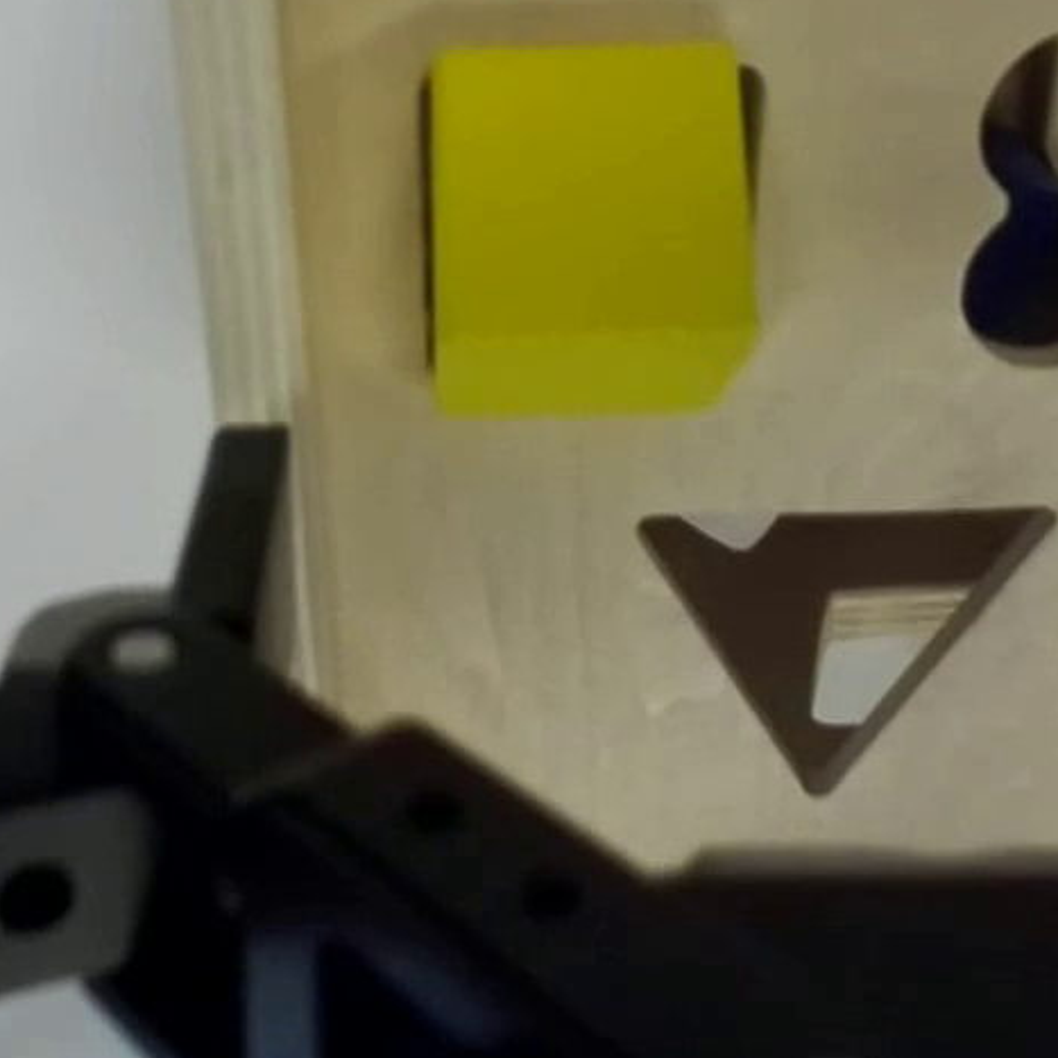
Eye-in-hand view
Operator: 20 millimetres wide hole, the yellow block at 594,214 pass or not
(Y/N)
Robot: N
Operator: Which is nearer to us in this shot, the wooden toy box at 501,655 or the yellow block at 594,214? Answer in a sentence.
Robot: In this photo, of the wooden toy box at 501,655 and the yellow block at 594,214, the one closer to the camera is the yellow block.
